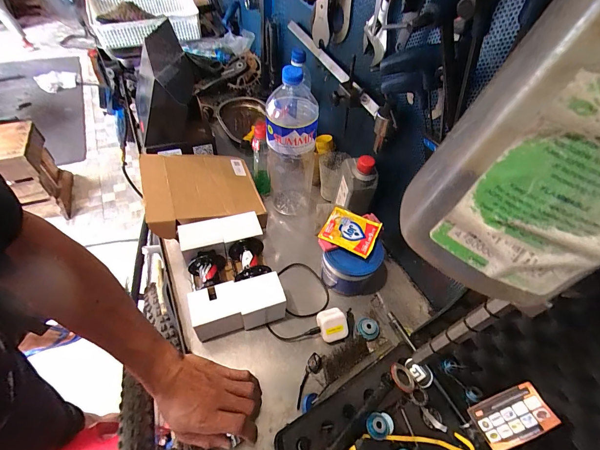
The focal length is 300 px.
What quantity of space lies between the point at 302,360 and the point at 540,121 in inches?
19.08

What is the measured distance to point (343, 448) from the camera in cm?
35.8

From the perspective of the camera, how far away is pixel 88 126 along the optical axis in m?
2.101

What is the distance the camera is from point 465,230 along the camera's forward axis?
0.290ft

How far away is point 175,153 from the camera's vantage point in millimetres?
677

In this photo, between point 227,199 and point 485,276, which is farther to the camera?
point 227,199

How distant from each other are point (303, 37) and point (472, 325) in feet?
2.064

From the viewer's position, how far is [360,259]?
0.501 m

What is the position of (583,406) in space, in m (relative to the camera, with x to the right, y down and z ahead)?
(0.314, 0.202, 0.327)

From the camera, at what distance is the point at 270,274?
19.34 inches

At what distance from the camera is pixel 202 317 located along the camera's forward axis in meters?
0.437

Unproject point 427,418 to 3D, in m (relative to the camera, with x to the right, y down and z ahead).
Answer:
(0.178, 0.270, 0.413)

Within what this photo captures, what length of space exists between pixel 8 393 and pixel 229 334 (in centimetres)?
35.0

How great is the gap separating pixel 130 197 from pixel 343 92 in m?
1.621

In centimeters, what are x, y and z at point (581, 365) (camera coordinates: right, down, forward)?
(31.0, 15.5, 32.5)

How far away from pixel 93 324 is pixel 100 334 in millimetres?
16

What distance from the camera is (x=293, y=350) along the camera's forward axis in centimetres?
49.3

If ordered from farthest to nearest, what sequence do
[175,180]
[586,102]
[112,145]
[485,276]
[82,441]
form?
[112,145] → [82,441] → [175,180] → [485,276] → [586,102]

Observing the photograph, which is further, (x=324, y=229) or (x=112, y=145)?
(x=112, y=145)

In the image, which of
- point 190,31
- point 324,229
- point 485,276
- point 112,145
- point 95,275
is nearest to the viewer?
point 485,276

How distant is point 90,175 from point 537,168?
2.216 m

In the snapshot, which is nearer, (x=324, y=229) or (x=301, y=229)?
(x=324, y=229)

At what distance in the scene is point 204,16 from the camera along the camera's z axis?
3.688 ft
